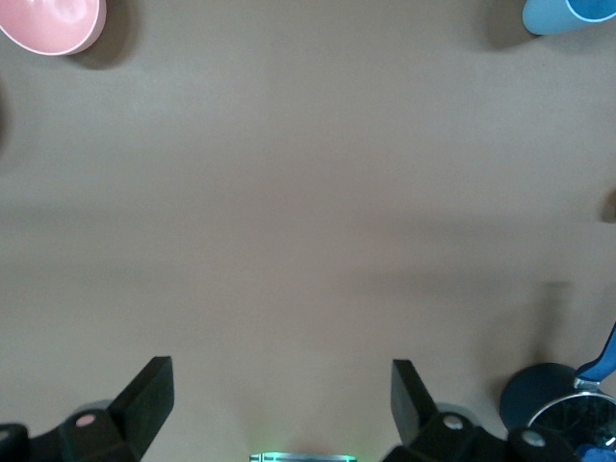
Judging from the image, how far is point column 115, row 409 from point column 436, row 374? Answer in m.
=> 0.622
Depth check: which is nearer the camera, point column 28, row 108 or point column 436, row 374?
=> point column 28, row 108
Verify: point column 440, row 397 has smaller depth from the camera than point column 577, row 373.
=> nope
Give me the range from the camera to point column 348, row 269. Answer in m.
=> 0.585
how far apart point column 28, row 108 and point column 440, row 397
Answer in m.
=> 0.790
does point column 42, row 149 sit further than 1 m away from the lens
=> nope
Quick one: depth of point column 115, row 409? Answer in m.
=> 0.114
